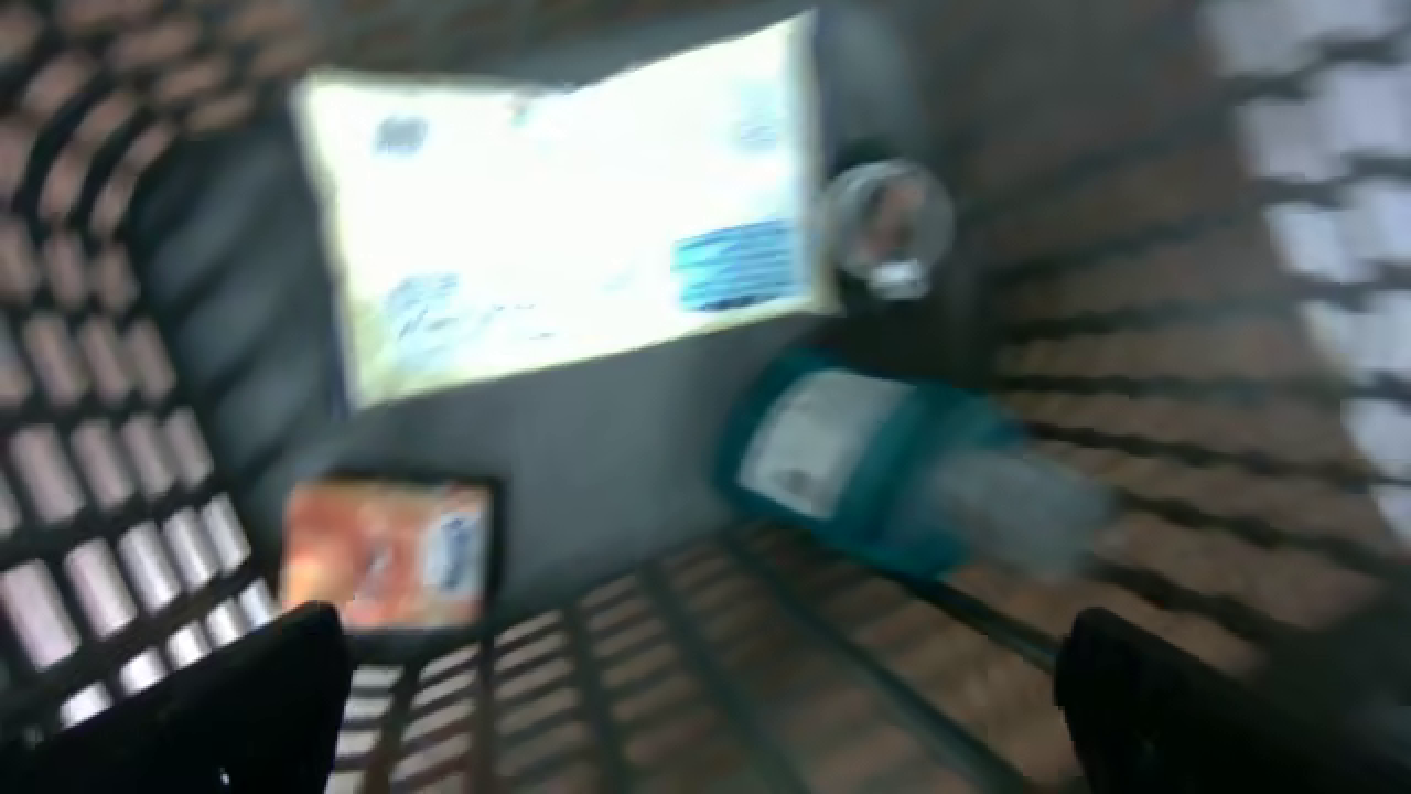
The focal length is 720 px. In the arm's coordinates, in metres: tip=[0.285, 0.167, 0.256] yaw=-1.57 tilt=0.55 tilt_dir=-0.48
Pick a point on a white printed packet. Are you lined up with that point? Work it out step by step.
White printed packet: at (565, 228)
Going straight down, the gripper lands at: (563, 488)
Gap right in the image ~ -0.002 m
Gap up in the image ~ 0.112 m
Image right, in the arm's axes = (cos(yaw), sin(yaw)) = (cos(-1.57), sin(-1.57)) = (0.001, -1.000)
Image up, in the arm's axes = (-sin(yaw), cos(yaw)) = (1.000, 0.001)
Move = gap right * image right + gap up * image up = -0.002 * (0.001, -1.000) + 0.112 * (1.000, 0.001) = (0.112, 0.002) m
New position = tip + move = (0.285, 0.167) + (0.112, 0.002) = (0.397, 0.169) m
Distance to move = sqrt(0.112**2 + 0.002**2) = 0.112 m
Lined up (within 0.02 m)? 0.112 >= 0.02, so no
